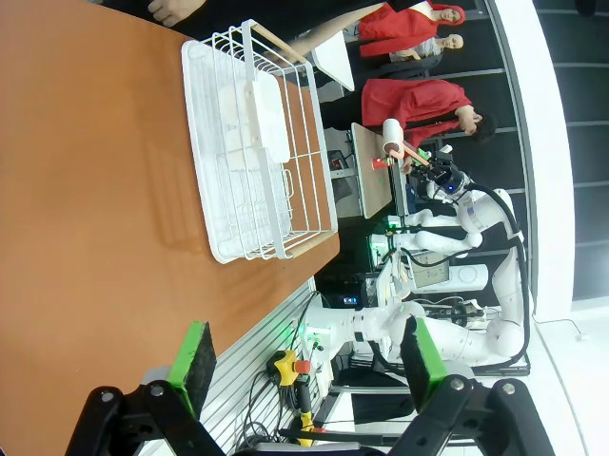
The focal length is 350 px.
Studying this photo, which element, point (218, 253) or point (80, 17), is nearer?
point (80, 17)

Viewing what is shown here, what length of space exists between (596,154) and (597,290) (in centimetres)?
167.0

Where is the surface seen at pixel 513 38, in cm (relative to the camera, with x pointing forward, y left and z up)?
(287.7, -230.8, 215.2)

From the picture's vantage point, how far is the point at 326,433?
759 mm

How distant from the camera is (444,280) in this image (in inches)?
125.25

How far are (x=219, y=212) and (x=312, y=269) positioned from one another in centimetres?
44.5

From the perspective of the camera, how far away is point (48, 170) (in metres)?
0.303

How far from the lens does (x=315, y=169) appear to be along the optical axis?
111.1 cm

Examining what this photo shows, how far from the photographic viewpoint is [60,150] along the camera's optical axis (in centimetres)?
31.8

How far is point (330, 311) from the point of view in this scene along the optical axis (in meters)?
1.120

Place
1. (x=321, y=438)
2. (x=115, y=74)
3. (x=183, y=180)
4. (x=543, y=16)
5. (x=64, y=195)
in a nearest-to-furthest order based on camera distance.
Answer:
(x=64, y=195), (x=115, y=74), (x=183, y=180), (x=321, y=438), (x=543, y=16)

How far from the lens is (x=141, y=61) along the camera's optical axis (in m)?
0.440

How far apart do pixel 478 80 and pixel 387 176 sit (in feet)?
5.885

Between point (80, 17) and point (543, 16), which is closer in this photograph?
point (80, 17)

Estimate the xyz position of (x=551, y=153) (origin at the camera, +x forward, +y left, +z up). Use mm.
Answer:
(3031, -2708, 875)

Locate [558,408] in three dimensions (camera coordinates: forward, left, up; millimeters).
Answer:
(2015, -2091, -1451)

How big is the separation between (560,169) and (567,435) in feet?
8.936

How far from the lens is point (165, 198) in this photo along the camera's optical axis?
483 mm

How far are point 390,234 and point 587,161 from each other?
2.802 metres

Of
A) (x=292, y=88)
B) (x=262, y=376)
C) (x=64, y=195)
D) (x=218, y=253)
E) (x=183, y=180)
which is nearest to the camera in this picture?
(x=64, y=195)

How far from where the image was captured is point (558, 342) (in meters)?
2.855

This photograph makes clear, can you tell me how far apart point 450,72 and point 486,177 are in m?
1.249

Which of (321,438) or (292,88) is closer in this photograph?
(321,438)
